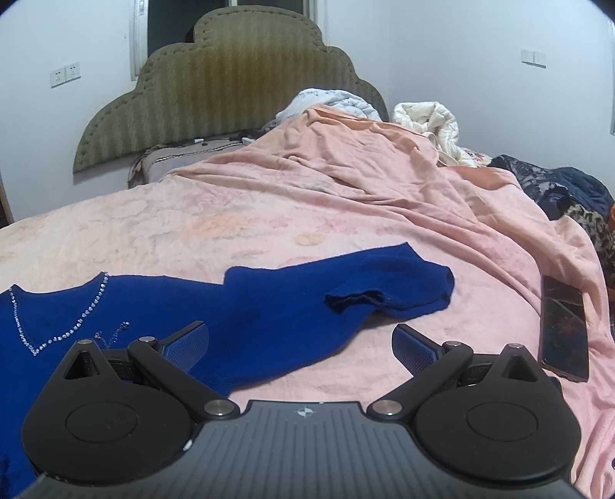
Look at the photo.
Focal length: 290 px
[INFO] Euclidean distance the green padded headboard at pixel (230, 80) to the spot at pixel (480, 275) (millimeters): 1526
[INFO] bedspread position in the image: (269, 214)
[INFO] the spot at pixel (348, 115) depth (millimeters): 712
